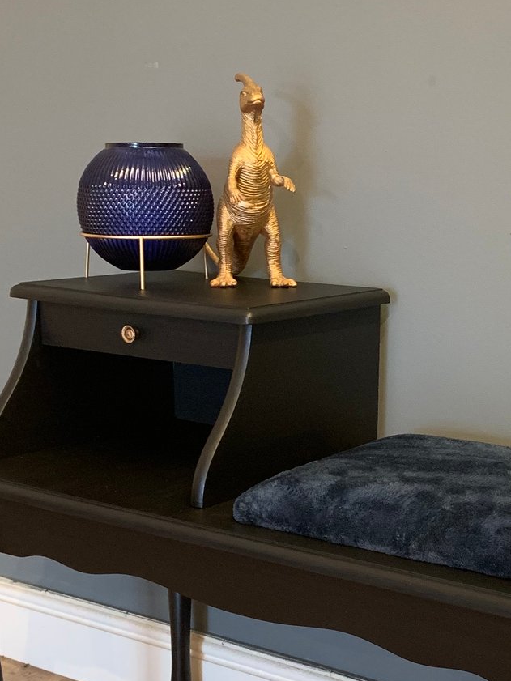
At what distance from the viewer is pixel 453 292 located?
183 centimetres

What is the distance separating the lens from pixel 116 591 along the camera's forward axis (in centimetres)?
237

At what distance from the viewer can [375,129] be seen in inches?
74.8

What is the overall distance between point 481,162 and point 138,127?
0.70 metres

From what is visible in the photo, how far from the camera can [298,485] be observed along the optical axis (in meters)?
1.49

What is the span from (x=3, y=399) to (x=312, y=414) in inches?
18.8

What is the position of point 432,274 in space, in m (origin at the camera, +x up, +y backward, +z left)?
(0.10, -1.85, -0.27)

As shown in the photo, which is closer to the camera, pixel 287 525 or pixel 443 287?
pixel 287 525

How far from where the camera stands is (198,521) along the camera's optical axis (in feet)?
5.02

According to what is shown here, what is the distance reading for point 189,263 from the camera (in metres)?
2.18

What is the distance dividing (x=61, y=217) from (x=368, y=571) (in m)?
1.22

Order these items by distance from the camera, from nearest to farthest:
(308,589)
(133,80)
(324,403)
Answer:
1. (308,589)
2. (324,403)
3. (133,80)

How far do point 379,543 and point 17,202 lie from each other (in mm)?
1299

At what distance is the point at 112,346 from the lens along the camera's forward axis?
1.78 meters

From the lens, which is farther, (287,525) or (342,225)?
(342,225)

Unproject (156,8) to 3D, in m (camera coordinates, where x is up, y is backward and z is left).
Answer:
(0.57, -2.16, 0.17)

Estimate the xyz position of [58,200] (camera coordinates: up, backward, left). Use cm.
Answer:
(26, -236, 37)

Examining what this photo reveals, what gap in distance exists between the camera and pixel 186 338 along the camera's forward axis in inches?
66.5

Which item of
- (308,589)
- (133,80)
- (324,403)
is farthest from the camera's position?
(133,80)

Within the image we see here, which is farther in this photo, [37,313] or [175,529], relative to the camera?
[37,313]

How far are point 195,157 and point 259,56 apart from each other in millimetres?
214

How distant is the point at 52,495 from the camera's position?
1676 millimetres

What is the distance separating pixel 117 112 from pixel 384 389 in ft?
2.41
